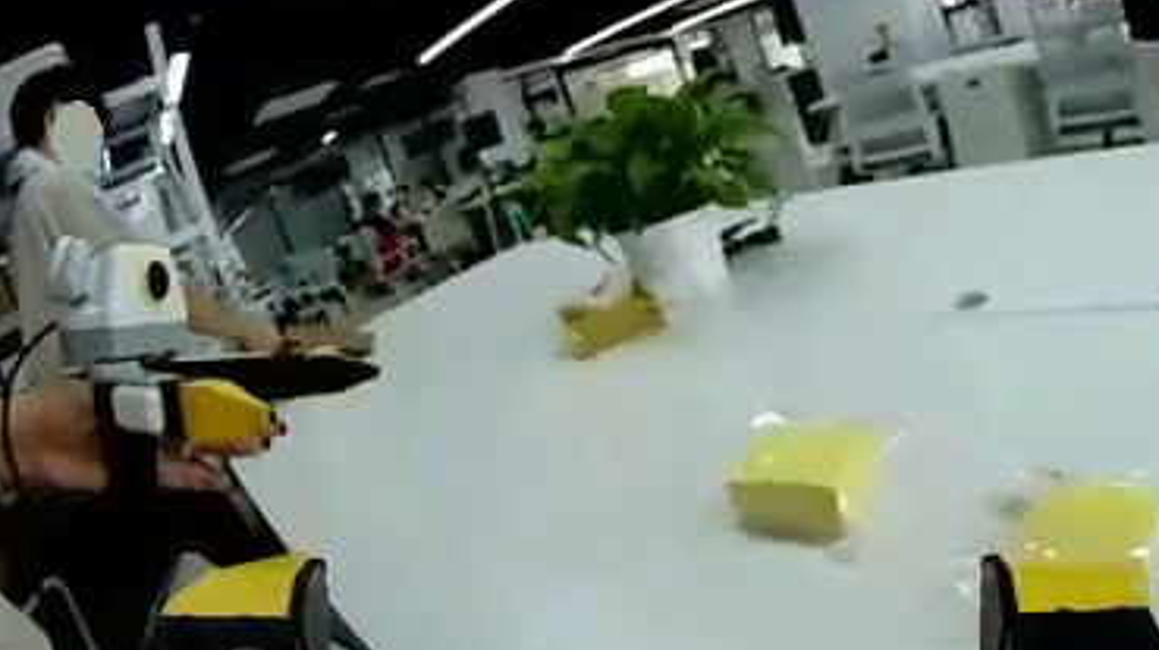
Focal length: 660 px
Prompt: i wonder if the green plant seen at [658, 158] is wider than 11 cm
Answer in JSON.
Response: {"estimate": true}

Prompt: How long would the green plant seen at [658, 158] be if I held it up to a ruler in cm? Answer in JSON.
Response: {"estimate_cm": 35.6}

